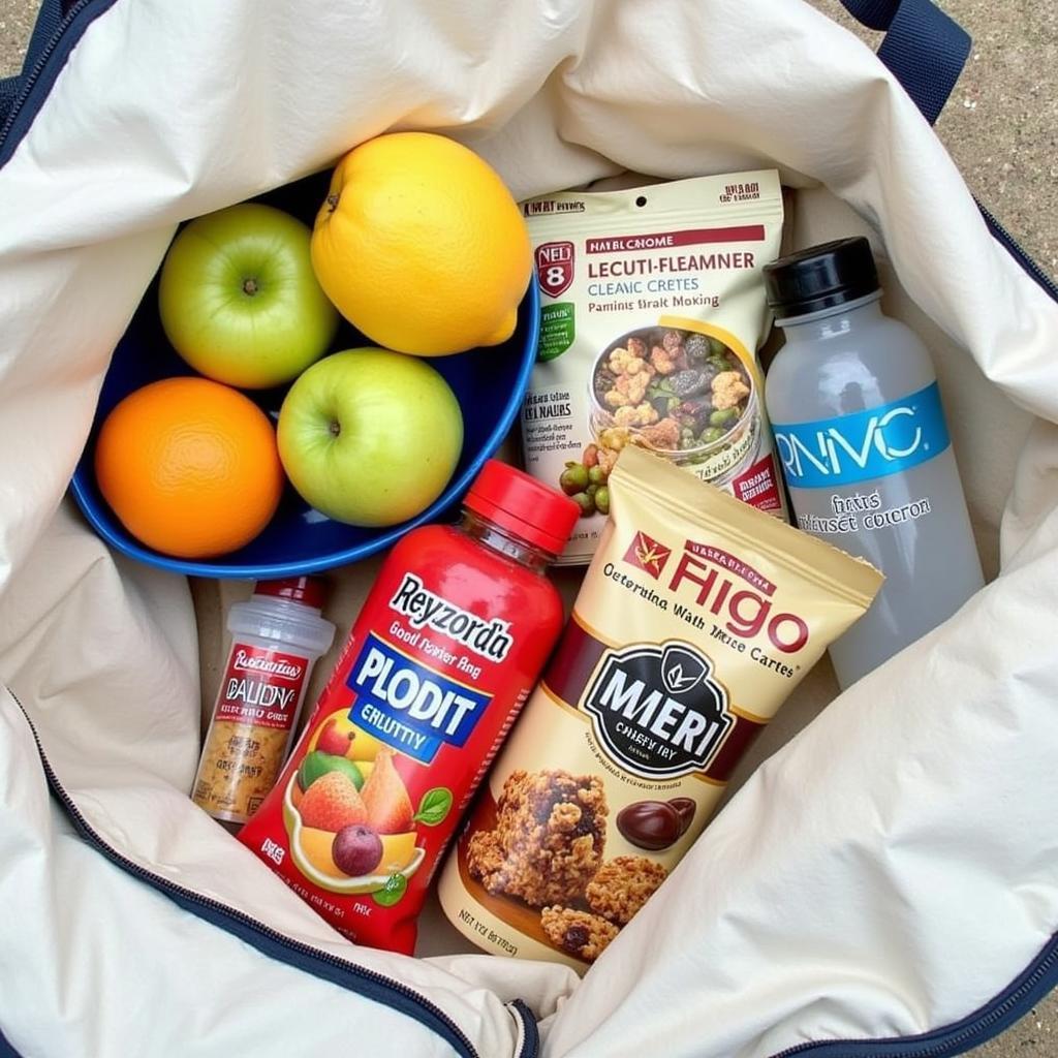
Whats the length of the beige snack pouch at (643, 709)
No need to be exact. Along its longest axis, the beige snack pouch at (643, 709) measures 21cm.
Do you know how wide the blue plastic bowl is? No need to be exact. The width across the blue plastic bowl works out to 20cm.
how far is it the plastic water bottle at (867, 447) to the blue plastic bowl at (293, 517)
No need to be exact. The vector from the plastic water bottle at (867, 447) to the blue plastic bowl at (293, 517) has a length of 26cm.
Q: distance between the green apple at (245, 298) and the beige snack pouch at (643, 709)? No need to be exact. As the crow flies, the green apple at (245, 298) to the beige snack pouch at (643, 709) is 23cm.
What's the range from the camera to the plastic water bottle at (867, 447)? No need to be exact. Measured from the camera, the plastic water bottle at (867, 447) is 70cm away.
